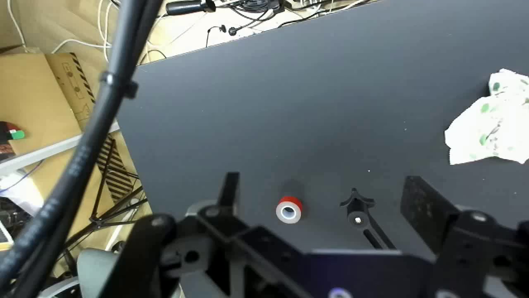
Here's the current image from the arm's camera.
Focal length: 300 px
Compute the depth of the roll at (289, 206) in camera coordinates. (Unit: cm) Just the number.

61.8

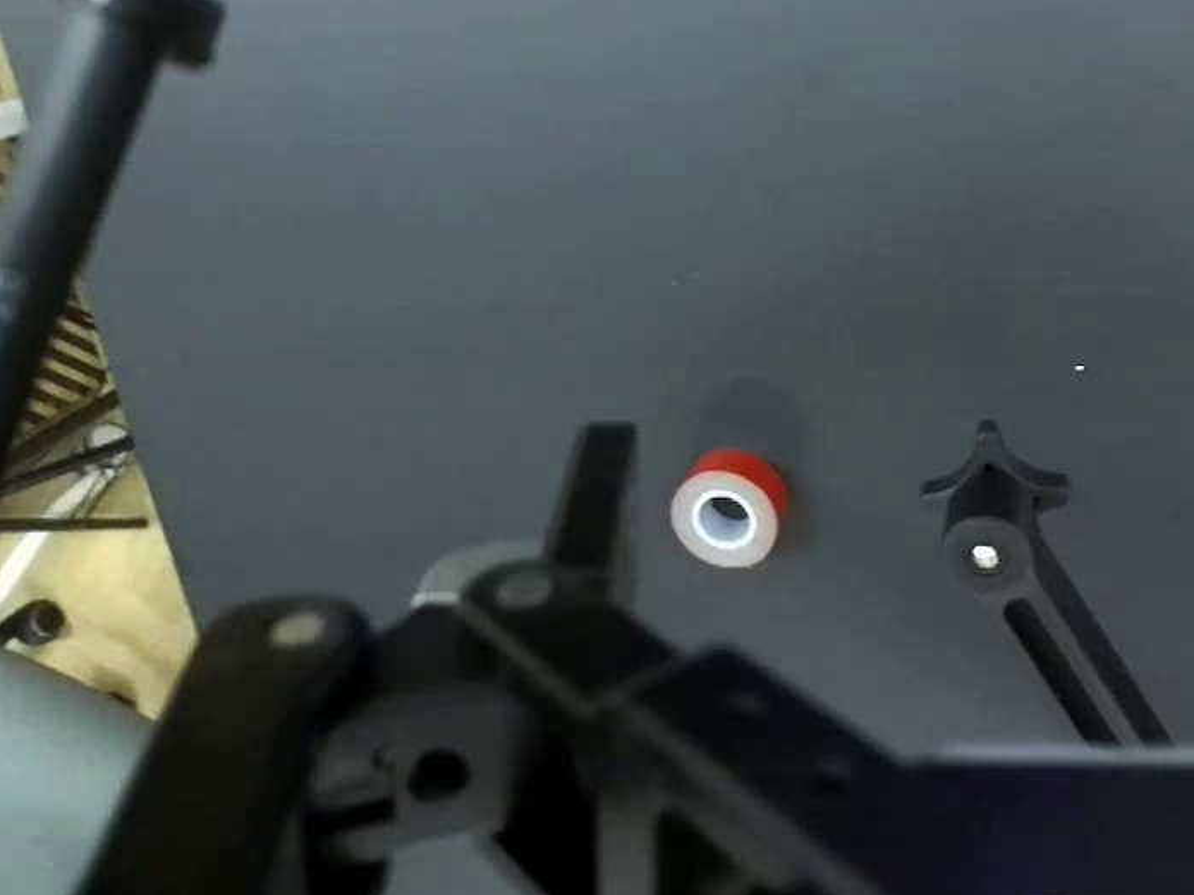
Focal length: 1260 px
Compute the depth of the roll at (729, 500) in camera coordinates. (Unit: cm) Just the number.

61.6

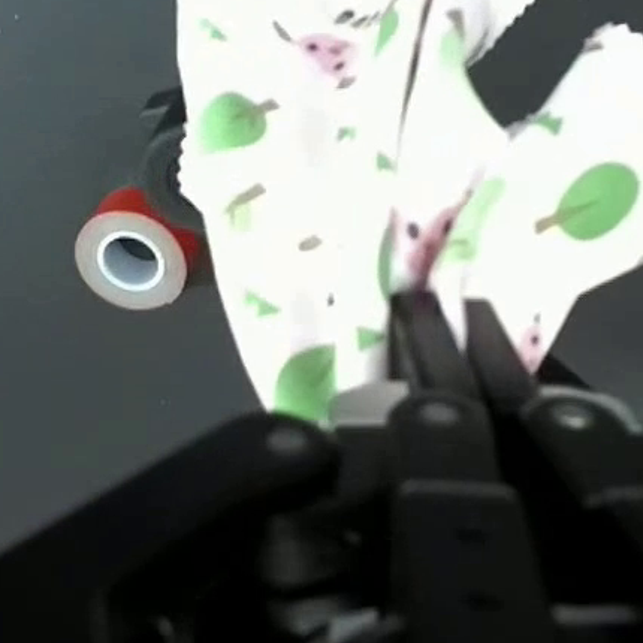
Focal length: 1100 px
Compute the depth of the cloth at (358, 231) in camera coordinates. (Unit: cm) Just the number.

17.4

